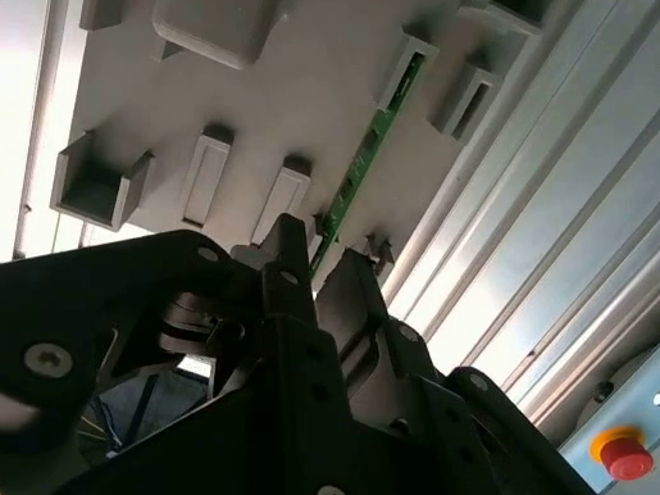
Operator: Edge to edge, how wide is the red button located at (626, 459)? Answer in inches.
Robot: 1.1
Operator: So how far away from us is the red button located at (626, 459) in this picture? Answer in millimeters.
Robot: 332
